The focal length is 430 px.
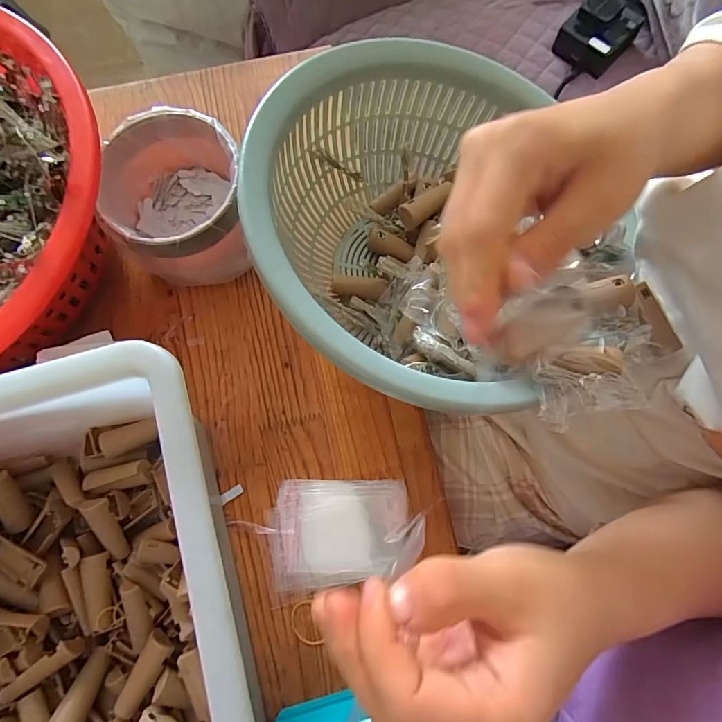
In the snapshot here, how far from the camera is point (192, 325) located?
0.387m

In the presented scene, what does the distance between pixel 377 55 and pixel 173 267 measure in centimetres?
23.1

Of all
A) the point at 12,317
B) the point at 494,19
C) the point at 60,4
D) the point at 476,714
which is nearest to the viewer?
the point at 476,714

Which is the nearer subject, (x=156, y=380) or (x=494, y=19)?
(x=156, y=380)

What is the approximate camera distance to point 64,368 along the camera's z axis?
249 mm

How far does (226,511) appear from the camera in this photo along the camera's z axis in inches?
13.82

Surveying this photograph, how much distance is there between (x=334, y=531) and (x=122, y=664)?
16.7cm

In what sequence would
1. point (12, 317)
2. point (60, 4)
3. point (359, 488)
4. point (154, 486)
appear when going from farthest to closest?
point (60, 4) > point (359, 488) > point (154, 486) > point (12, 317)

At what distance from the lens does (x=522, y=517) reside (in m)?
0.366

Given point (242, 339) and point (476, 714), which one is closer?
point (476, 714)

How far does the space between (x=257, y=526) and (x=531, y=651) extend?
24.8cm

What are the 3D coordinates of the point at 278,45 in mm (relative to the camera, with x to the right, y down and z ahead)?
(-123, -474, 644)

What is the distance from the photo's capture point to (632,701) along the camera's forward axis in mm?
227

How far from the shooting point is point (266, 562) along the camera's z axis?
13.50 inches

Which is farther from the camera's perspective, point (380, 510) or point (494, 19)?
point (494, 19)

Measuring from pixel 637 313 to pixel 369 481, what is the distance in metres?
0.228

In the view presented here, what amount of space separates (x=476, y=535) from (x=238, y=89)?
496mm

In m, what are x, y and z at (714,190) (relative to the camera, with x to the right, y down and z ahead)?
(0.181, -0.087, 0.220)

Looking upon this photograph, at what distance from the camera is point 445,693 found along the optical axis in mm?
134

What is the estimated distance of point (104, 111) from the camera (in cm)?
43.7

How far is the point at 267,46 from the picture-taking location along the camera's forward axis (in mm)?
653

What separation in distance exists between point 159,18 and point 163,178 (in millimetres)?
606

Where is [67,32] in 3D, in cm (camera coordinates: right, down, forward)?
(-75.3, -84.3, 110.4)
